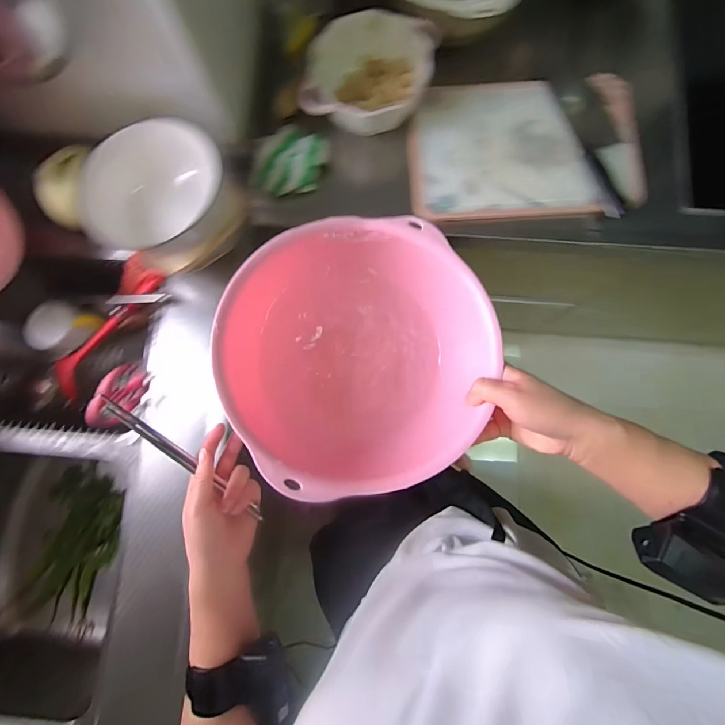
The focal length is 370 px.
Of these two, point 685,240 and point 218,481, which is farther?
point 685,240

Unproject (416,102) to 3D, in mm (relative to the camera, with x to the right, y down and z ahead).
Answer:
(89, -426, 612)

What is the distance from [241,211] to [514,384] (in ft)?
1.588

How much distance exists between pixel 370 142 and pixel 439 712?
74.3 centimetres

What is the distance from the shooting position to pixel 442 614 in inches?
10.92

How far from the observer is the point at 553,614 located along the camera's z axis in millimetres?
234

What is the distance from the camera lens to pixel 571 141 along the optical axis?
2.059 feet

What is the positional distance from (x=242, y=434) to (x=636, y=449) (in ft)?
0.992

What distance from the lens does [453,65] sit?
84.1 cm

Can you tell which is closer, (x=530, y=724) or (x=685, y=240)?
(x=530, y=724)

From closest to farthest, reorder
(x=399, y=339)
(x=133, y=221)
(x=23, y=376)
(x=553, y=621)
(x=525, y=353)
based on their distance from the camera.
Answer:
(x=553, y=621) → (x=399, y=339) → (x=133, y=221) → (x=23, y=376) → (x=525, y=353)

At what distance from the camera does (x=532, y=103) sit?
2.095 feet

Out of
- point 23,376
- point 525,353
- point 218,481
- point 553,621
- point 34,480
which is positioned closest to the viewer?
point 553,621

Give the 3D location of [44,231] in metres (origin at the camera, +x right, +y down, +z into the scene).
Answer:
(-0.560, -0.231, 0.656)

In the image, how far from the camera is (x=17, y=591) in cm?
74.0

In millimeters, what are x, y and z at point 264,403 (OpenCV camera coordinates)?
(-97, 40, 370)

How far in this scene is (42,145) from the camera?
57.8 centimetres

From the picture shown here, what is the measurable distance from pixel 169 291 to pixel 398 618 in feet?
1.896

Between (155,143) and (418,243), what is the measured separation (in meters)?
0.469

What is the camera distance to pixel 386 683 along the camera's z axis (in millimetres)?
239

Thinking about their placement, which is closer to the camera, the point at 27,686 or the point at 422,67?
the point at 422,67

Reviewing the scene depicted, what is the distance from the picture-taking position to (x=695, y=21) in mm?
625

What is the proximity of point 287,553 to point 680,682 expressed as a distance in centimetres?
112.7
